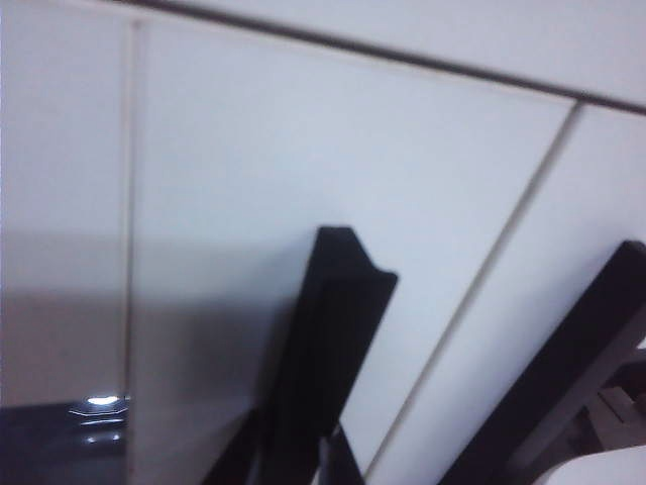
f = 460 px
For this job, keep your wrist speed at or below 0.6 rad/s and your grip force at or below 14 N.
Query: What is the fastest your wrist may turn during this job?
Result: 0.6 rad/s
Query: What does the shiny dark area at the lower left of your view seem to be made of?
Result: Glass or glossy plastic
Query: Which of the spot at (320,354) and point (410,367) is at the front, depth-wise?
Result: the spot at (320,354)
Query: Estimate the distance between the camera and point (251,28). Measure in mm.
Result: 54 millimeters
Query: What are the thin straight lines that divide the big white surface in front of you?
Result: Seams between panels or tiles
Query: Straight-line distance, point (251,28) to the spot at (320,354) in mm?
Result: 46 millimeters
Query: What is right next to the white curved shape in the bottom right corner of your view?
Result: A dark, bar-shaped piece
